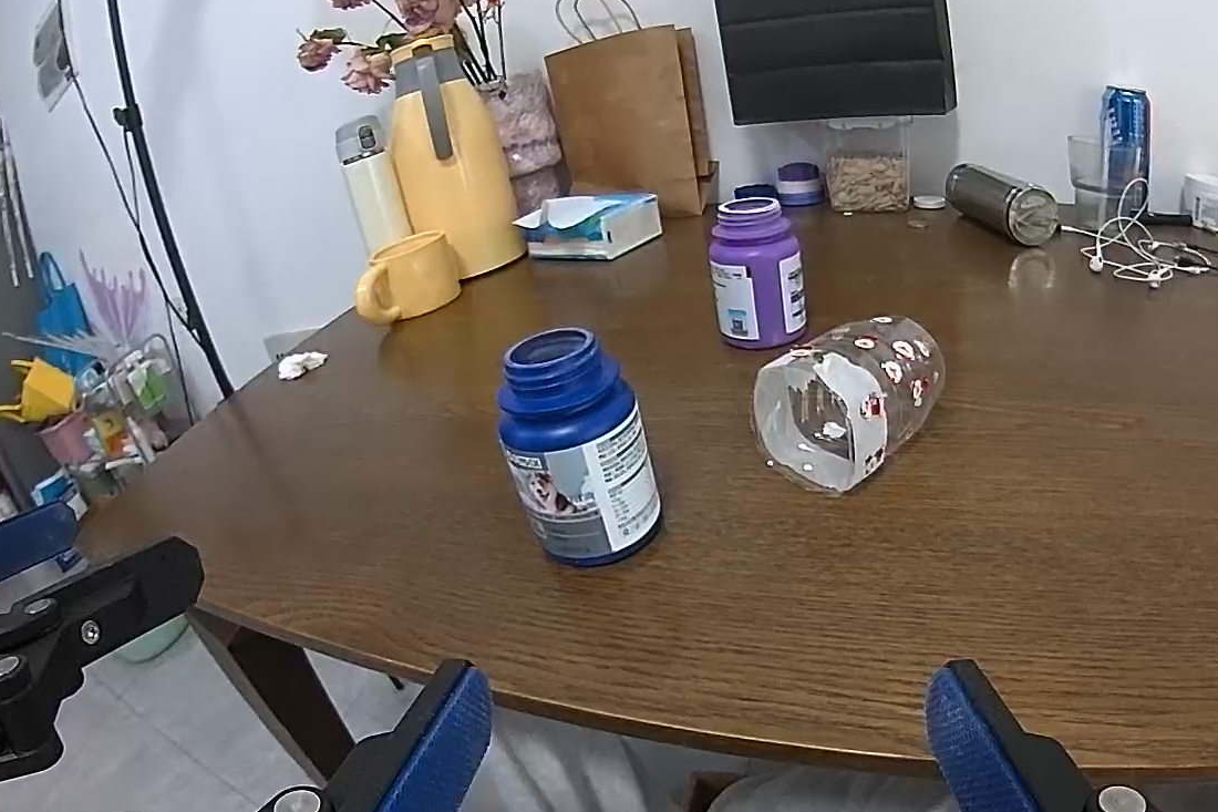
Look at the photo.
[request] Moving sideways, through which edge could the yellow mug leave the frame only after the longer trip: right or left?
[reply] right
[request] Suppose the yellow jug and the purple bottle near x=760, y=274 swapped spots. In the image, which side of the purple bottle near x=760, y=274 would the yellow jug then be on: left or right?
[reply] right
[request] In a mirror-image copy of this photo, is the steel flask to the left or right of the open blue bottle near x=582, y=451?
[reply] left
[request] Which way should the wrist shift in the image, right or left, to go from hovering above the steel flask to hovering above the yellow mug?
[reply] left
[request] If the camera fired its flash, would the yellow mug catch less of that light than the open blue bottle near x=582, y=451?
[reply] yes
